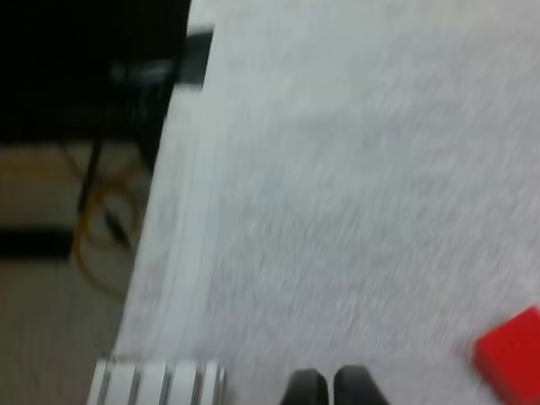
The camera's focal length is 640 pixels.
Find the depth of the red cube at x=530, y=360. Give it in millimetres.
317

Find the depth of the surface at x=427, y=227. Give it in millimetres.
414

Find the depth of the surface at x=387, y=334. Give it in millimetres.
380

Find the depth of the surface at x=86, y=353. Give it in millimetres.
1378

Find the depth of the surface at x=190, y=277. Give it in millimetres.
434

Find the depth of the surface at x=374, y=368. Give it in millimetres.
372

